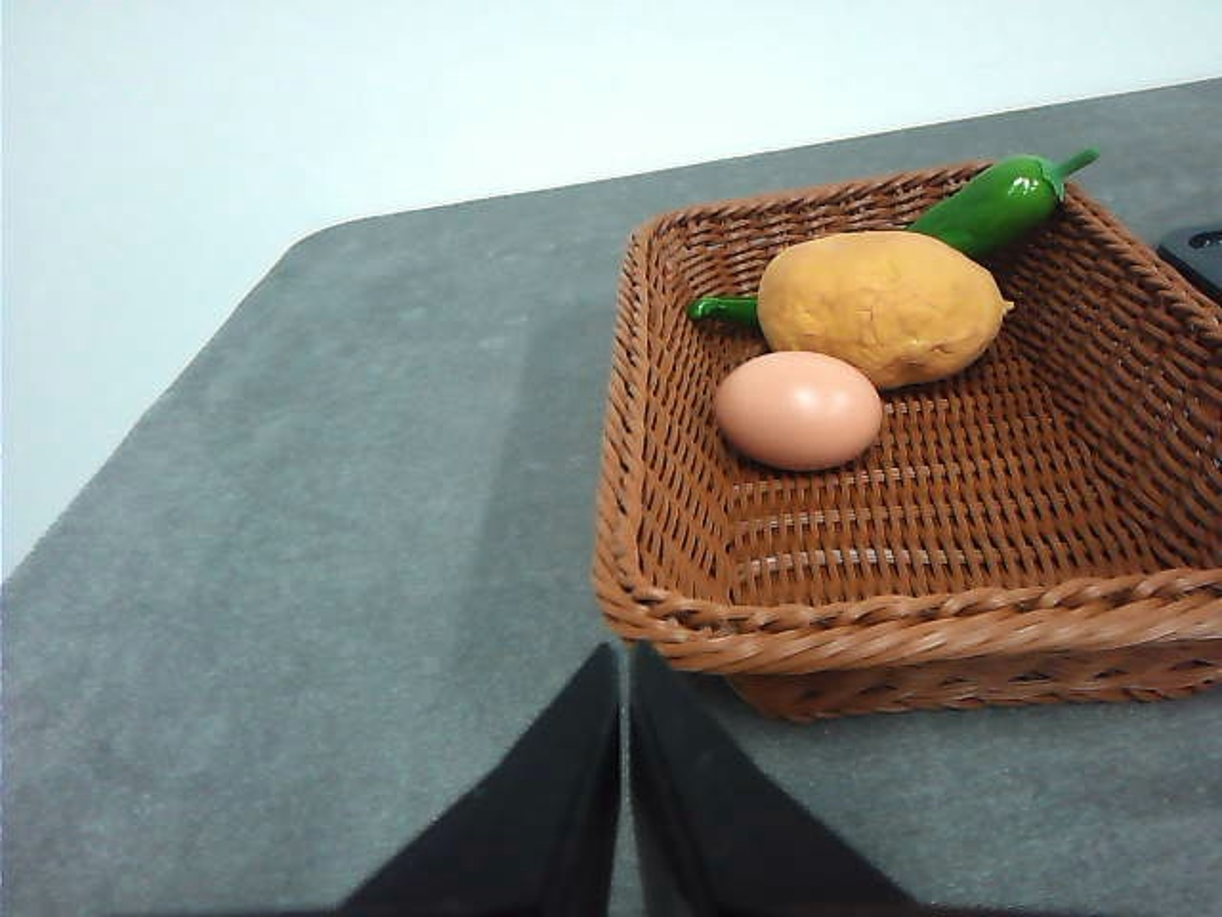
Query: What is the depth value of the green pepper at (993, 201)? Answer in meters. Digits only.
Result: 0.362
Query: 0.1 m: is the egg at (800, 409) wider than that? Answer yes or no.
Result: No.
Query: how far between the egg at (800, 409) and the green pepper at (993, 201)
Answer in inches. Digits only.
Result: 5.6
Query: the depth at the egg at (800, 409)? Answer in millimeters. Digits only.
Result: 301
